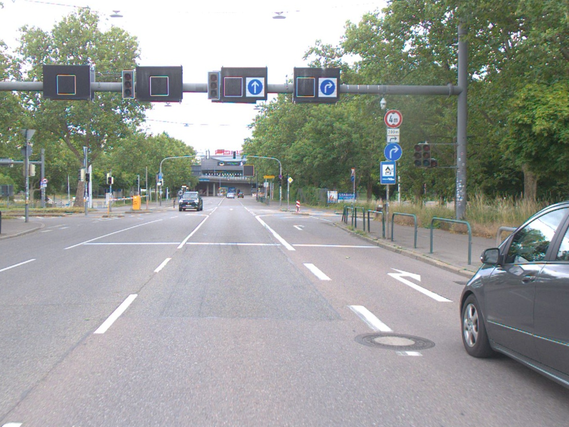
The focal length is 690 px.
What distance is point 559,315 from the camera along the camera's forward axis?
5369 mm

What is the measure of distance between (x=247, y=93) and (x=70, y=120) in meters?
35.3

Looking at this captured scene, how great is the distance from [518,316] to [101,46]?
54769 mm

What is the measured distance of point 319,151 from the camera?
7469 centimetres

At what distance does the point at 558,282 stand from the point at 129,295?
663 cm

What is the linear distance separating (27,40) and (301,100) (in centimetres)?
3788

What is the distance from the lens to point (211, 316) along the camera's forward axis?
28.6 feet

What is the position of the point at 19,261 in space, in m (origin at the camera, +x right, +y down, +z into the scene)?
(-6.02, 1.05, 15.38)

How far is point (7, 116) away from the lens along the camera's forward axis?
1265 inches

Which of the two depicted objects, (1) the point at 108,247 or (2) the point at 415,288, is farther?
(1) the point at 108,247

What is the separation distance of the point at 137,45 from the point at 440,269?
46.4 meters

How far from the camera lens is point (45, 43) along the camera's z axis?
54.7m

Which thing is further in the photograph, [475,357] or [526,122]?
[526,122]

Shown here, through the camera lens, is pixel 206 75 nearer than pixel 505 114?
No

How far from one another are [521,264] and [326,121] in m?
68.9

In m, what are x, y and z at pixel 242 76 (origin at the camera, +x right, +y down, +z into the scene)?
(-1.62, -5.05, 26.57)

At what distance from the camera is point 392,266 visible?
15510 millimetres

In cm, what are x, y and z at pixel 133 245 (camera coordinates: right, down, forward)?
(-450, 92, 2036)

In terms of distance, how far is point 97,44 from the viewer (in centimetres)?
5536

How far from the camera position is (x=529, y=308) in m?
5.89

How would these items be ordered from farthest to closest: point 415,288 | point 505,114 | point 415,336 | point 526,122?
1. point 505,114
2. point 526,122
3. point 415,288
4. point 415,336

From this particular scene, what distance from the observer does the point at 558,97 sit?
1893cm

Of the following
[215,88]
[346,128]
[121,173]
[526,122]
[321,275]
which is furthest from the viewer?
[121,173]
